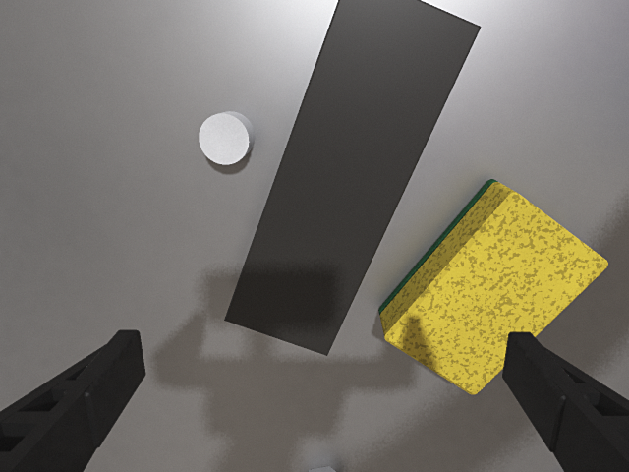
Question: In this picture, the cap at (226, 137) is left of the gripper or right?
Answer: The answer is left.

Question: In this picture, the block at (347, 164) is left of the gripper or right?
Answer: The answer is right.

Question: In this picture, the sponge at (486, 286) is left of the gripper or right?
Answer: The answer is right.

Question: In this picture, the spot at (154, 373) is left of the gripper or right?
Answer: The answer is left.

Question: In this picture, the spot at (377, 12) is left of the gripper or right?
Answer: The answer is right.

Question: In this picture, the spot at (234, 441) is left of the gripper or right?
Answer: The answer is left.

